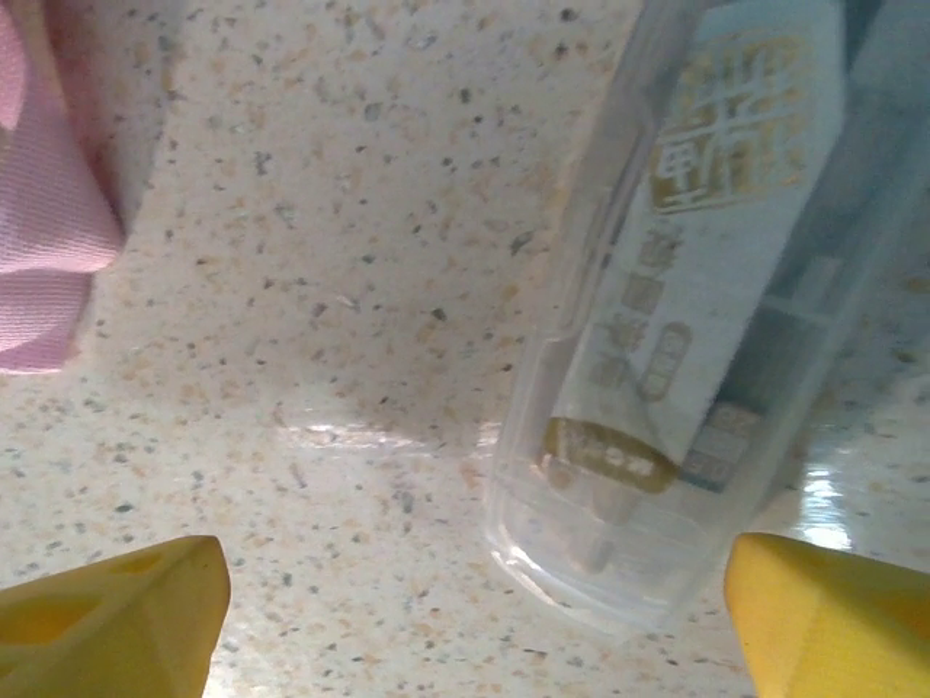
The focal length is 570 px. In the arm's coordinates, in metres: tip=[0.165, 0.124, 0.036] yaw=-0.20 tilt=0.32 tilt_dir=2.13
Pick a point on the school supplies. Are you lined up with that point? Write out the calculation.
School supplies: at (685, 320)
Going straight down, the gripper lands at: (504, 489)
Offset right in the picture ≈ 0.031 m
Offset up in the picture ≈ 0.040 m
Picture right, in the arm's axes = (cos(yaw), sin(yaw)) = (cos(-0.20), sin(-0.20)) = (0.980, -0.199)
Picture up, in the arm's axes = (-sin(yaw), cos(yaw)) = (0.199, 0.980)
Move = offset right × picture right + offset up × picture up = 0.031 × (0.980, -0.199) + 0.040 × (0.199, 0.980) = (0.038, 0.033) m
Goal = tip + move = (0.165, 0.124) + (0.038, 0.033) = (0.203, 0.157) m
Distance to move = √(0.038² + 0.033²) = 0.050 m
Lined up (within 0.02 m)? 0.050 ≥ 0.02, so no
